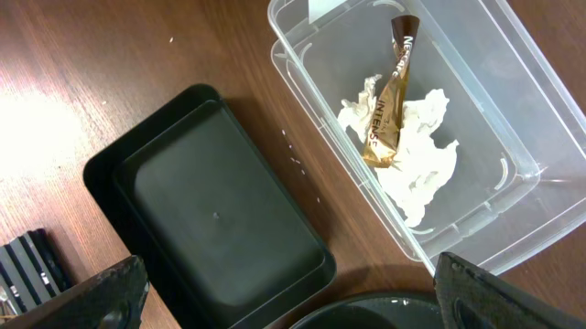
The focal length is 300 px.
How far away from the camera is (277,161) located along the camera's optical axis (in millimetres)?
370

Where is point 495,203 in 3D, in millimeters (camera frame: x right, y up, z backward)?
(242, -45, -354)

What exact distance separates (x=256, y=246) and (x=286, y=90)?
196 mm

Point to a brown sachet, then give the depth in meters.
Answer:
(389, 101), 0.333 meters

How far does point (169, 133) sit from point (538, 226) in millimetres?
406

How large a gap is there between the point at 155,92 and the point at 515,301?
40.4 centimetres

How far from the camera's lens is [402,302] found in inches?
14.06

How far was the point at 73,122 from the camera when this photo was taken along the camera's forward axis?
0.379 meters

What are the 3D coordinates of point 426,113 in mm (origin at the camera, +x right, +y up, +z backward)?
(151, 59, -338)

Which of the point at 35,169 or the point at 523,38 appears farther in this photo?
the point at 35,169

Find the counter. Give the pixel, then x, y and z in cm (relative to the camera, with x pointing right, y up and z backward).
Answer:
(83, 83), at (-27.1, 10.6, -38.0)

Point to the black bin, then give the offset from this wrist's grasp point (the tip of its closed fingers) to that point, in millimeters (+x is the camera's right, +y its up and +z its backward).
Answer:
(221, 229), offset (-89, -46, -273)

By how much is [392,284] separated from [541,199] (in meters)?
0.191

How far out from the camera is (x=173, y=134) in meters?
0.371

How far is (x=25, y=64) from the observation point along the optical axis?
38.3cm

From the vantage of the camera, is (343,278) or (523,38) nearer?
(523,38)

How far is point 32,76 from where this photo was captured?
0.382 metres

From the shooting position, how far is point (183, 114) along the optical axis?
0.365 m

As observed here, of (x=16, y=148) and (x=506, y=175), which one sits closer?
(x=506, y=175)

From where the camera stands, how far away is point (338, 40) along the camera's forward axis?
368 millimetres
